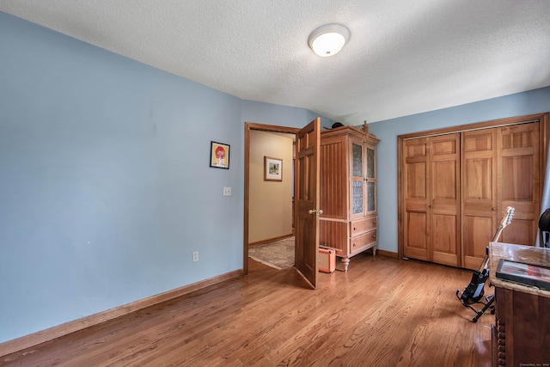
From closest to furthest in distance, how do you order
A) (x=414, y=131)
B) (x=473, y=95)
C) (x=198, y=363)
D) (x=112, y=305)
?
(x=198, y=363) → (x=112, y=305) → (x=473, y=95) → (x=414, y=131)

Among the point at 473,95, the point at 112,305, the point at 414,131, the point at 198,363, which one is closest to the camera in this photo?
the point at 198,363

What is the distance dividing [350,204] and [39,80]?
3.36 m

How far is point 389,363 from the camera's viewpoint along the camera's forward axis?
143cm

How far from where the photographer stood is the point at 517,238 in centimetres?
273

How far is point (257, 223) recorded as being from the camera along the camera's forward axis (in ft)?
14.7

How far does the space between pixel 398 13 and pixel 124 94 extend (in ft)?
7.59

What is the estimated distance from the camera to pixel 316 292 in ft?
7.89

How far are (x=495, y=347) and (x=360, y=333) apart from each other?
2.59 feet

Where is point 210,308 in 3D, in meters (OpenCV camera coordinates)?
(-0.62, 1.19, 2.10)

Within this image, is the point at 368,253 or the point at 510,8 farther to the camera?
the point at 368,253

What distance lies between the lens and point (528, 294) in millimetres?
847

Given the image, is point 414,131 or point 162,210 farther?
point 414,131

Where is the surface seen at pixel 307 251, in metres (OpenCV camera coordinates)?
(0.40, 0.85, 2.74)

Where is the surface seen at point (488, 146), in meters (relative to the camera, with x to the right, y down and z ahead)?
(2.83, -0.49, 2.91)

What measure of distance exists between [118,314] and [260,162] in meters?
3.25

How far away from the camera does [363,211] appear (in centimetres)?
338

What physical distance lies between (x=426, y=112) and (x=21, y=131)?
4.60 metres

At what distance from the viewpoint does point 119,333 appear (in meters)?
1.74

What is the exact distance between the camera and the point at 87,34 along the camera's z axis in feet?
5.77

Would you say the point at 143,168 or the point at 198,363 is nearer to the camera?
the point at 198,363

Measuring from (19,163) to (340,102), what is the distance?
10.9 feet

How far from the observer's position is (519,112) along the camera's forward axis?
107 inches
